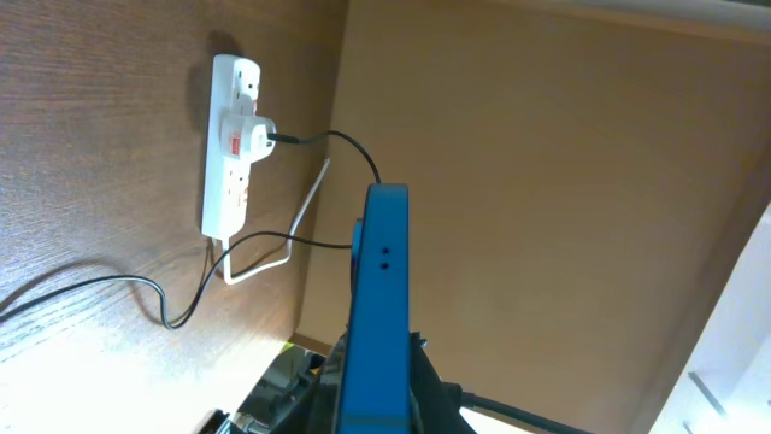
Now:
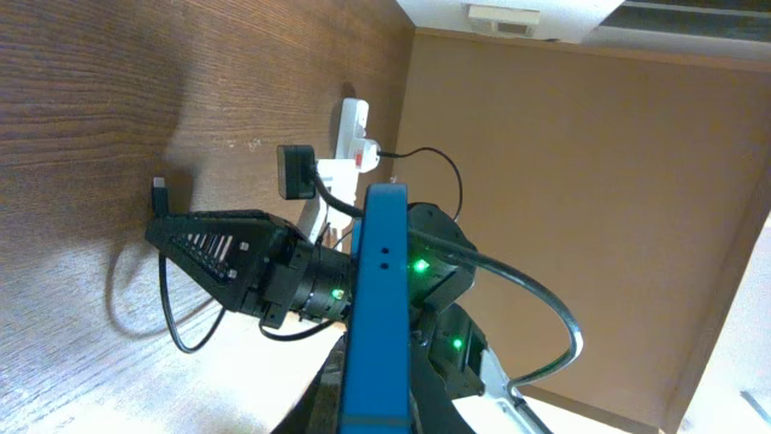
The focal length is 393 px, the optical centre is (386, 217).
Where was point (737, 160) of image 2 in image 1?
[732, 150]
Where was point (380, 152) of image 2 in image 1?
[274, 135]
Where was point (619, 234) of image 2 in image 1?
[591, 234]
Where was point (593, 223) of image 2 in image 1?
[561, 221]
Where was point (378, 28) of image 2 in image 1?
out of view
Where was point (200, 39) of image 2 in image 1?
out of view
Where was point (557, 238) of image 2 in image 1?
[518, 237]
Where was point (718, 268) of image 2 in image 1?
[699, 275]
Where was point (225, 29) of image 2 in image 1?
out of view
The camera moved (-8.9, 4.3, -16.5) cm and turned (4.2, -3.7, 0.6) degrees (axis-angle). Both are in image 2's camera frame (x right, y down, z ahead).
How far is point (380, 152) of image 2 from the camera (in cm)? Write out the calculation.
Same point in image 1: (274, 135)
Lens distortion: small
With the camera's turn undone = (274, 135) rotated by (-4.2, 3.7, -0.6) degrees = (302, 167)
Shift in x = 302 − 380 = -78 px
Pixels from centre = 302 − 386 = -84 px
Depth = (focal length × move right − pixels from centre × move ahead) ÷ shift = (393 × (-8.9) − (-84) × (-16.5)) ÷ (-78) = (-3497.7 − 1386) ÷ (-78) = -4883.7 ÷ (-78) = 62.6 cm
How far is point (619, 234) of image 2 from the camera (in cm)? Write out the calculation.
Same point in image 1: (591, 234)
Lens distortion: small
With the camera's turn undone = (591, 234) rotated by (-4.2, 3.7, -0.6) degrees = (626, 262)
Shift in y = 262 − 234 = 28 px
Pixels from centre = 262 − 217 = 45 px
Depth = (focal length × move down − pixels from centre × move ahead) ÷ shift = (393 × 4.3 − 45 × (-16.5)) ÷ 28 = (1689.9 − (-742.5)) ÷ 28 = 2432.4 ÷ 28 = 86.9 cm
